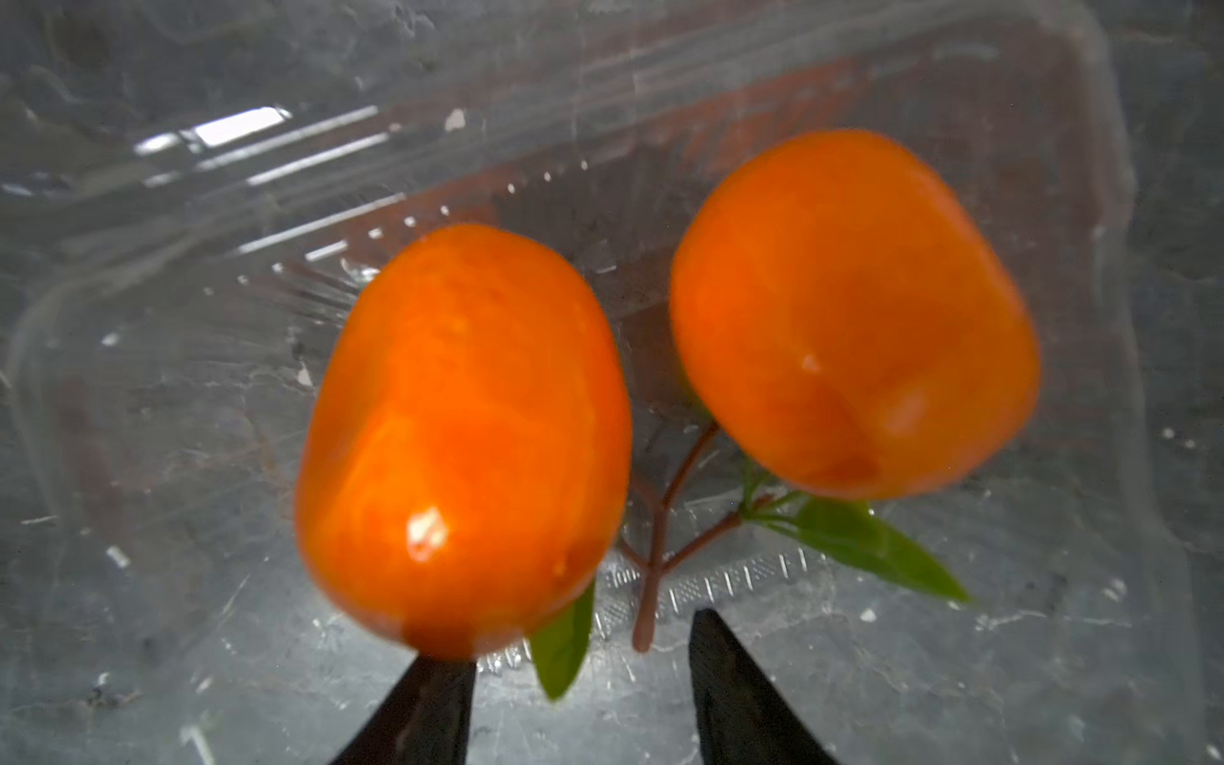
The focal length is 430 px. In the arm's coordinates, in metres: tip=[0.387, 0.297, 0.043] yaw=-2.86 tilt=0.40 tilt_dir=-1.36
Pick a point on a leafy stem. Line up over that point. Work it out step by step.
Leafy stem: pixel (648, 604)
Going straight down, the gripper lands at: (589, 564)
Gap right in the image ≈ 0.018 m
Gap up in the image ≈ -0.011 m
Image right, in the arm's axes = (cos(yaw), sin(yaw)) = (cos(-2.86), sin(-2.86)) = (-0.961, -0.278)
Image up, in the arm's axes = (-sin(yaw), cos(yaw)) = (0.278, -0.961)
Move = gap right * image right + gap up * image up = 0.018 * (-0.961, -0.278) + (-0.011) * (0.278, -0.961) = (-0.020, 0.006) m
Target = tip + move = (0.387, 0.297) + (-0.020, 0.006) = (0.367, 0.303) m
Distance to move = sqrt((-0.020)^2 + 0.006^2) = 0.021 m
Lined up to begin with (within 0.02 m)? 0.021 >= 0.02, so no
